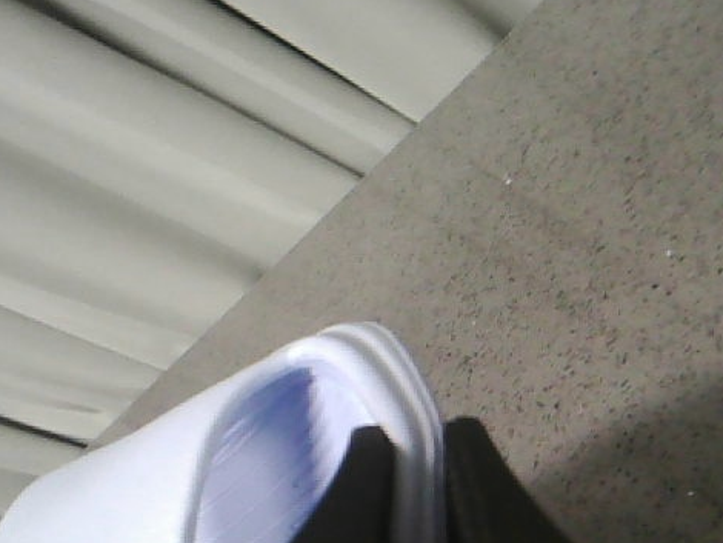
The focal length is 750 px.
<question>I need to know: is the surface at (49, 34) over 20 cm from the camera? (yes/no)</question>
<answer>yes</answer>
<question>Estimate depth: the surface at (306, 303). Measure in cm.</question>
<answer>63.7 cm</answer>
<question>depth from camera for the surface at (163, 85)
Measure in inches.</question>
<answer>23.5 in</answer>
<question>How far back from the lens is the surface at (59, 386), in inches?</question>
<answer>34.6 in</answer>
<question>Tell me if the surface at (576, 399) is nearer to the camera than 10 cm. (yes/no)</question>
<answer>no</answer>
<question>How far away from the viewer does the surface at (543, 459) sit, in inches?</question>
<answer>13.6 in</answer>
